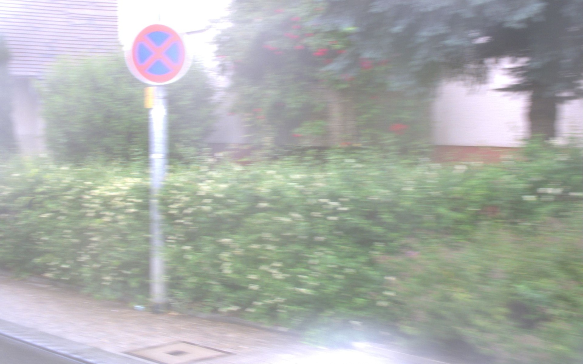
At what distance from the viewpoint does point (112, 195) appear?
35.2 ft

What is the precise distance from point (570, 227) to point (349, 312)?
187 cm

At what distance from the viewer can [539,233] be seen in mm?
7323

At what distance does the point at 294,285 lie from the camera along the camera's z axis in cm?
856

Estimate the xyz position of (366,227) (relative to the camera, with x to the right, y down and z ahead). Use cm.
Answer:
(57, 36, 764)

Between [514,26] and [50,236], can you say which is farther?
[50,236]

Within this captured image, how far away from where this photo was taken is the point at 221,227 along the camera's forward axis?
969cm

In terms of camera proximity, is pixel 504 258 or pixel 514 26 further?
pixel 514 26

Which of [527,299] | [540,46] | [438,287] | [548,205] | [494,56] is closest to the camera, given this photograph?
[527,299]

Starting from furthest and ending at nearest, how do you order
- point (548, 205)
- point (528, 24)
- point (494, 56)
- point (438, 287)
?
point (494, 56), point (528, 24), point (548, 205), point (438, 287)

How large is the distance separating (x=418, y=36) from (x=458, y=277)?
3.55 meters

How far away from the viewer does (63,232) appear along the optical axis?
1214 cm

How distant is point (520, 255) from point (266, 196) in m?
2.55

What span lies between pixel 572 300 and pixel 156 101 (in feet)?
43.5

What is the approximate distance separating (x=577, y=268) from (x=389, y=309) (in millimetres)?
1644

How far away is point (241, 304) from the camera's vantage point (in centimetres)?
931

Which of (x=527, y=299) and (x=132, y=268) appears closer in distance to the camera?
(x=527, y=299)

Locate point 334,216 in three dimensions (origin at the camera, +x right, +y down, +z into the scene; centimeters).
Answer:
(34, 29, 795)

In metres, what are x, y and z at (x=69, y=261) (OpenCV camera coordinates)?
(-2.53, 0.95, 11.98)

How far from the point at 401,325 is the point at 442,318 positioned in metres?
0.73

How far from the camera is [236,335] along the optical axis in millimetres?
8979

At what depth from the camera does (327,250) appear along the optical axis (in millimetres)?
8086

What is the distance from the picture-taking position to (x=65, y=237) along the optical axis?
11.9 m
